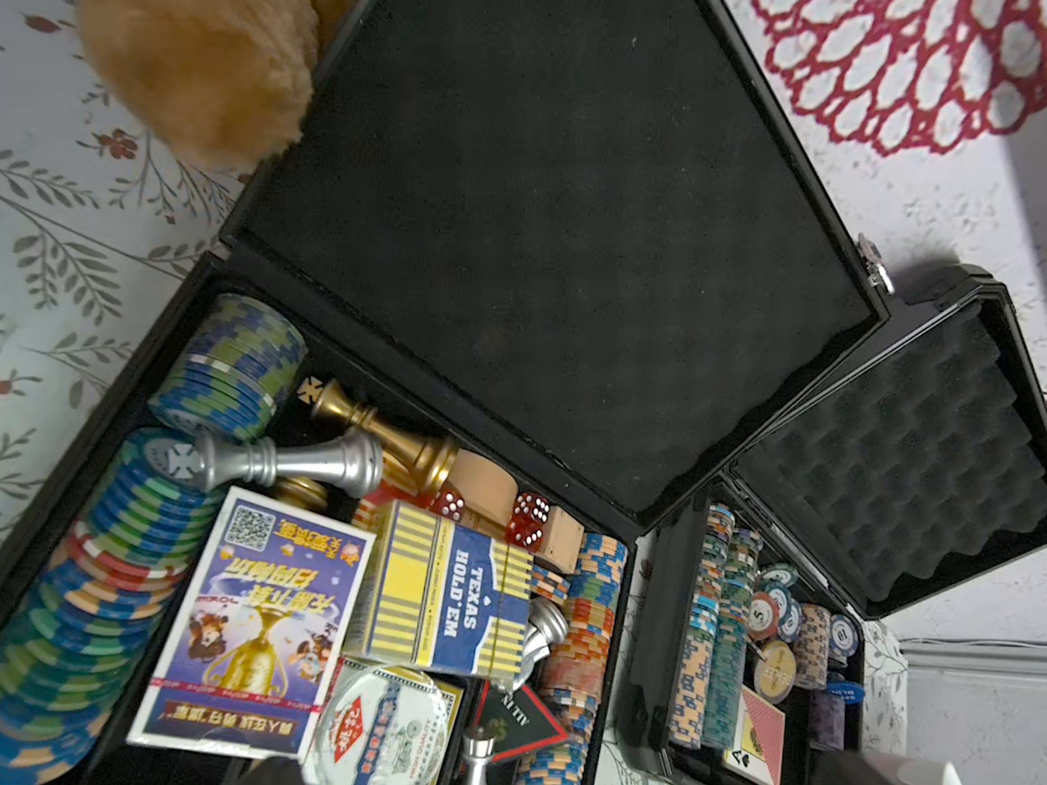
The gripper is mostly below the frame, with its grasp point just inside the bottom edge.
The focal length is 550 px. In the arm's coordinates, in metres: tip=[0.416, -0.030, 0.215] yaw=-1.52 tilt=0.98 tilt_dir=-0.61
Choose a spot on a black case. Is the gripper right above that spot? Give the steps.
Black case: pixel (539, 234)
Going straight down, the gripper lands at: (289, 694)
Error right in the picture ≈ 0.066 m
Error up in the picture ≈ 0.187 m
Picture right, in the arm's axes = (cos(yaw), sin(yaw)) = (cos(-1.52), sin(-1.52)) = (0.051, -0.999)
Picture up, in the arm's axes = (-sin(yaw), cos(yaw)) = (0.999, 0.051)
Move = error right * picture right + error up * picture up = 0.066 * (0.051, -0.999) + 0.187 * (0.999, 0.051) = (0.190, -0.056) m
New position = tip + move = (0.416, -0.030) + (0.190, -0.056) = (0.606, -0.086) m
Distance to move = sqrt(0.190^2 + (-0.056)^2) = 0.198 m
Lined up (within 0.02 m)? 0.198 >= 0.02, so no
